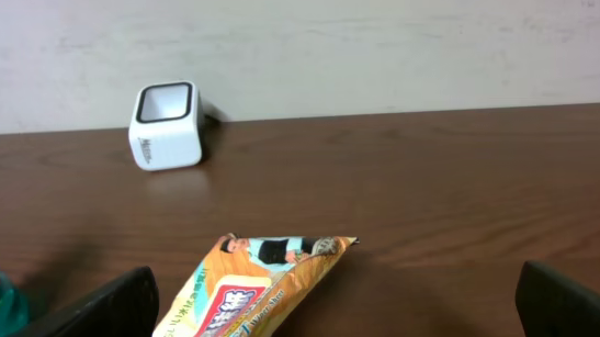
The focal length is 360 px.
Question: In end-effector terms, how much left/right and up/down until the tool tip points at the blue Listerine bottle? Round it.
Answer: Move the gripper 9 inches left and 5 inches down.

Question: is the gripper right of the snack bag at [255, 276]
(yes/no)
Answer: yes

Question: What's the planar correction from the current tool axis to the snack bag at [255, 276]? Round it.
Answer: The sideways and vertical offset from the gripper's axis to the snack bag at [255, 276] is 2 inches left and 4 inches down.

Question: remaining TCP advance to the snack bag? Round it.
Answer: 5 inches or so.

